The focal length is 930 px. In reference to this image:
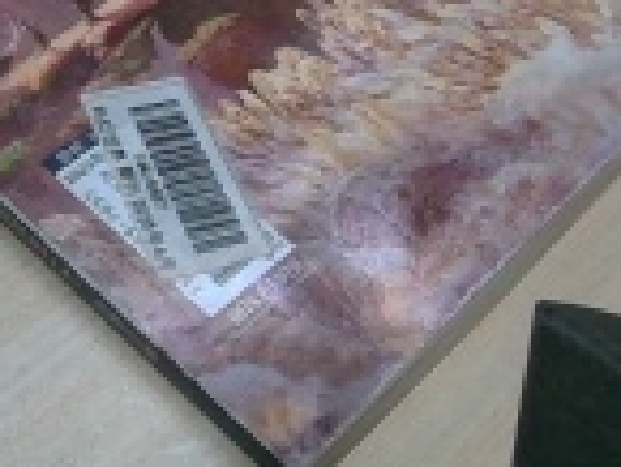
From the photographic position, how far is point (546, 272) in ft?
0.563

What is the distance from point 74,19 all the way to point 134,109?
2.5cm

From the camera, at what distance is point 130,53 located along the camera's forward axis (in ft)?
0.564

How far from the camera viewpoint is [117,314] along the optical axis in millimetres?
145

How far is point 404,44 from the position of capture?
0.189 metres

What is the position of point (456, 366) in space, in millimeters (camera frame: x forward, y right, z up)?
(156, 22, -21)

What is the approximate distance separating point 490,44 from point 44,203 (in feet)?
0.306

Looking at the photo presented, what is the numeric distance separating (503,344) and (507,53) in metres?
0.062

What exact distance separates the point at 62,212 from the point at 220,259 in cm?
2.8

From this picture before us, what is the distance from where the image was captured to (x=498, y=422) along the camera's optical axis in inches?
5.99

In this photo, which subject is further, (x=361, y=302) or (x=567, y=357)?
(x=361, y=302)

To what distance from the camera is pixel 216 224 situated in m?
0.158

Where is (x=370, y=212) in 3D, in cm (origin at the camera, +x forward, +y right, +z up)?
(16.8, 0.9, 0.4)

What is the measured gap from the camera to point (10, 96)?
160mm

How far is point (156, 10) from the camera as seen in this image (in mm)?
179

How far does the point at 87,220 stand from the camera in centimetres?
15.2

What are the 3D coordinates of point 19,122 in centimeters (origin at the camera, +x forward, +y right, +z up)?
(15.8, -5.1, 2.0)

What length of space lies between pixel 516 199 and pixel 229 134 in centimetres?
5.0
